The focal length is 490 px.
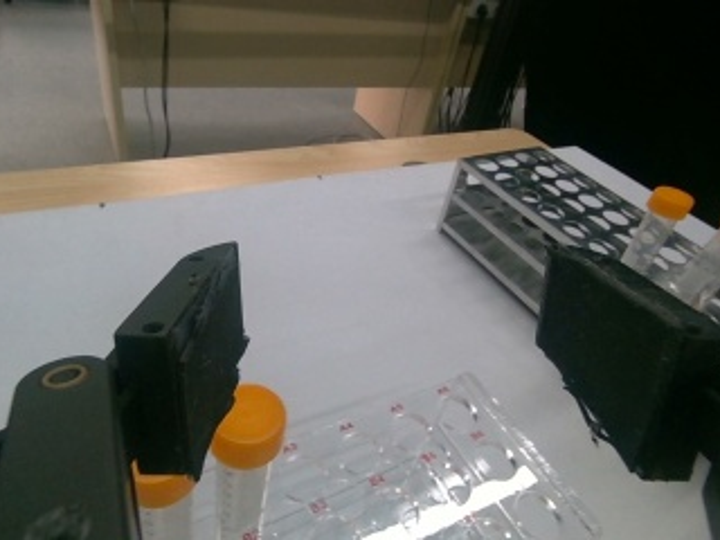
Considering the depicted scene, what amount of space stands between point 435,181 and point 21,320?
0.393 metres

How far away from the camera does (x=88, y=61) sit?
247.8cm

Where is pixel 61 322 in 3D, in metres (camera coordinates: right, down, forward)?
(-0.182, 0.032, 0.290)

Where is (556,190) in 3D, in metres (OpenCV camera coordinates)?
(0.154, -0.063, 0.389)

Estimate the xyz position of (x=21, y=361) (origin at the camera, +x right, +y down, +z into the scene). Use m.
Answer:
(-0.190, 0.051, 0.265)

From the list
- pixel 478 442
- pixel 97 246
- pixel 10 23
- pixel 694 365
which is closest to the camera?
pixel 694 365

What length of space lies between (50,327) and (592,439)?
0.335 meters

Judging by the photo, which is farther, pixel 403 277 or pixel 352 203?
pixel 352 203

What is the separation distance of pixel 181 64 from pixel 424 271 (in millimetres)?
1358

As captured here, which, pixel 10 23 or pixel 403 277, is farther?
pixel 10 23

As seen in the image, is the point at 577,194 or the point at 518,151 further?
the point at 518,151

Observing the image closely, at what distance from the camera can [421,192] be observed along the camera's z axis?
19.69 inches

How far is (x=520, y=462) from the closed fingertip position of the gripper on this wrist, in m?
0.126

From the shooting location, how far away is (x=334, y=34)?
1.591 metres

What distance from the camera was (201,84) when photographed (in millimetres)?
1514

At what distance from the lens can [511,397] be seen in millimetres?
314

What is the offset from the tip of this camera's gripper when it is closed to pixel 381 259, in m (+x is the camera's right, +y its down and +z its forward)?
(0.011, -0.010, 0.289)

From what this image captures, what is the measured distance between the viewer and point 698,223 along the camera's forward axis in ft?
1.825

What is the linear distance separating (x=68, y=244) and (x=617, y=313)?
0.366 meters

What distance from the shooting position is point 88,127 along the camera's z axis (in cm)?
195.1

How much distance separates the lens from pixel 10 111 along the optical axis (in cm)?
193.3

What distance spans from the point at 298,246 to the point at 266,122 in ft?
6.357

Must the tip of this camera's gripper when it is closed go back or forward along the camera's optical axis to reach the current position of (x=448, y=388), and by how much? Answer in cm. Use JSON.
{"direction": "forward", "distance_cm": 10.5}

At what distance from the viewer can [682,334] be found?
0.228 ft

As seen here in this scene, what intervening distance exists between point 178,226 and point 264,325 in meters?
0.125

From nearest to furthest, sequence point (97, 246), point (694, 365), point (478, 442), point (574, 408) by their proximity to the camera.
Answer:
point (694, 365), point (478, 442), point (574, 408), point (97, 246)

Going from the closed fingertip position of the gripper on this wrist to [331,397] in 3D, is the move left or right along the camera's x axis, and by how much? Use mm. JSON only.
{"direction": "left", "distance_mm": 22}
